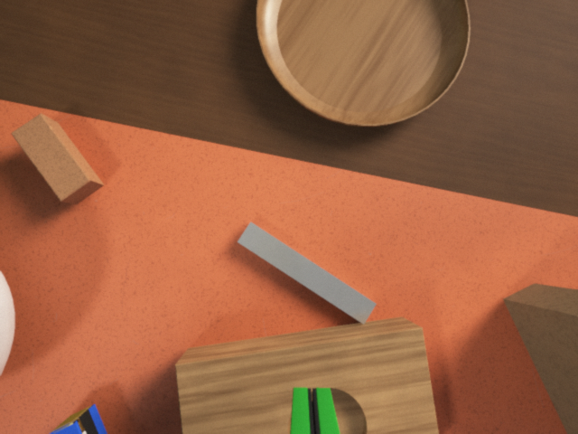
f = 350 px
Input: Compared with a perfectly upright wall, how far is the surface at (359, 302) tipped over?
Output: 90°
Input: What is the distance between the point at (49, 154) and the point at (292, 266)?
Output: 17.2 centimetres
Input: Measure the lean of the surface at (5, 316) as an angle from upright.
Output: 12°
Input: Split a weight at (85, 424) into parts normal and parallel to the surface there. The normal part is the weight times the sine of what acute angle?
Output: 0°
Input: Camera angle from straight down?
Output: 6°
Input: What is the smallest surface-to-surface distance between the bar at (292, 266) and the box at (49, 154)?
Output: 10.0 centimetres
